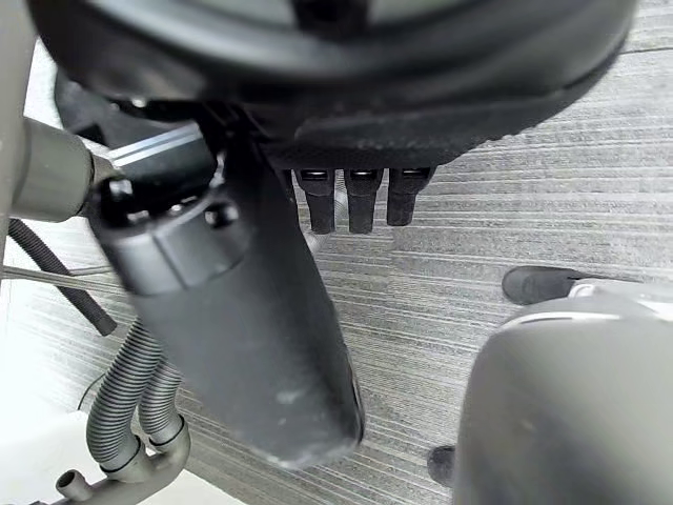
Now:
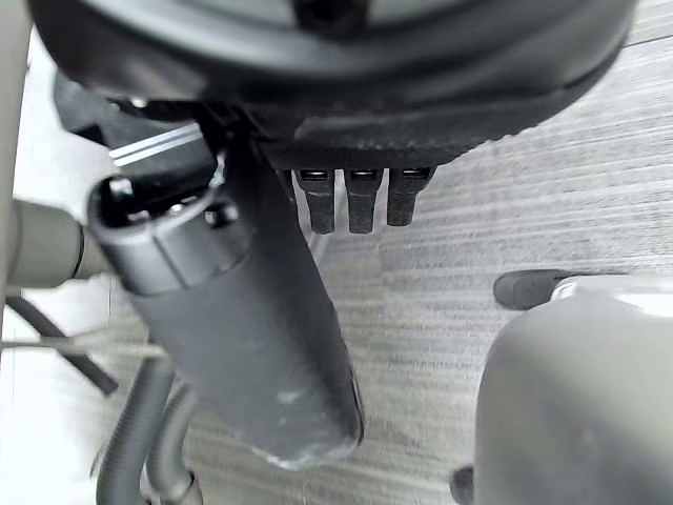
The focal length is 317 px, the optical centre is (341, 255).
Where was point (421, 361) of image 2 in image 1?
[417, 342]
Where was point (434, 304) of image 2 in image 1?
[439, 288]
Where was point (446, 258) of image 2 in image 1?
[459, 244]
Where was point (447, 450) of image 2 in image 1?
[430, 428]
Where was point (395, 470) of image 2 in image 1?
[377, 440]
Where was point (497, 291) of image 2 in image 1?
[506, 284]
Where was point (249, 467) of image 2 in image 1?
hidden
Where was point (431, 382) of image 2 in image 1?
[424, 363]
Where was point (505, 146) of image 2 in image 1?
[538, 136]
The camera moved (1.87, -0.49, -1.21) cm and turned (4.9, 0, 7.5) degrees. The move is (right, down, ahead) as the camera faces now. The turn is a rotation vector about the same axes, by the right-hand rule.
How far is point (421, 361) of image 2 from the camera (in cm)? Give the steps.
Same point in image 1: (417, 342)
Lens distortion: small
Corrected for the turn = (417, 342) rotated by (-4.9, 0, -7.5) degrees = (432, 361)
Disparity in x = 432 − 421 = 11 px
Pixels from centre = 432 − 341 = 91 px
Depth = (focal length × move right − pixels from centre × move ahead) / disparity = (317 × 1.87 − 91 × (-1.21)) / 11 = (592.79 − (-110.11)) / 11 = 702.9 / 11 = 63.9 cm
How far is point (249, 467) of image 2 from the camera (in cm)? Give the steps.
Same point in image 1: hidden, so can't triangulate
Depth by eye ≈ 79.8 cm
